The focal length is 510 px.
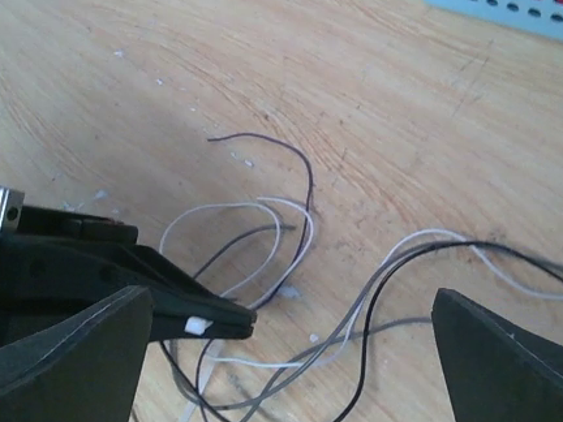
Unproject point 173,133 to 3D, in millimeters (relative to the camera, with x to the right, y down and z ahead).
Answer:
(-86, -62, 418)

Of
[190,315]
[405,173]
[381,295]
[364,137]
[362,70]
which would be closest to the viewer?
[190,315]

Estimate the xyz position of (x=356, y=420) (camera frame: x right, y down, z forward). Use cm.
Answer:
(4.1, 11.5, 27.4)

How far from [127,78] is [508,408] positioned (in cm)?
44.4

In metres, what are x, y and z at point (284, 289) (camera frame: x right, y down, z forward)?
(0.002, 0.050, 0.324)

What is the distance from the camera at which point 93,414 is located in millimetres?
110

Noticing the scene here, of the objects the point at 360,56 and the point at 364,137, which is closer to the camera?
the point at 364,137

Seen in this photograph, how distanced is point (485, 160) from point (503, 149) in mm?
14

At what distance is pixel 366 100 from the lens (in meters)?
0.374

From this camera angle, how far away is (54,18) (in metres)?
0.551

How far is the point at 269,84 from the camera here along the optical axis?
0.411m

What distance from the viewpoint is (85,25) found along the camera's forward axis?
528mm

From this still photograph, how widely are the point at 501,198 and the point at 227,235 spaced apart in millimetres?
180

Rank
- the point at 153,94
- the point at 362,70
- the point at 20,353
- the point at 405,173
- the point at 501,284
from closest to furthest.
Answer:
the point at 20,353 → the point at 501,284 → the point at 405,173 → the point at 362,70 → the point at 153,94

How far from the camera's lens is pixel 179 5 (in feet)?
1.620

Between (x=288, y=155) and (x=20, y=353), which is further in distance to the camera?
(x=288, y=155)

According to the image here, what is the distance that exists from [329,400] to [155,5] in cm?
40.3

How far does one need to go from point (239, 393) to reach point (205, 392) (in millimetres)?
22

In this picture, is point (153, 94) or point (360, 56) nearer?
point (360, 56)

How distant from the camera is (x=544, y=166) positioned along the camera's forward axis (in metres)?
0.307

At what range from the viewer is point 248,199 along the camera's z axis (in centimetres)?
36.5

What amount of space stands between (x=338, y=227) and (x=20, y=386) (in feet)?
0.861

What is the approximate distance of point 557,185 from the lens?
0.299m
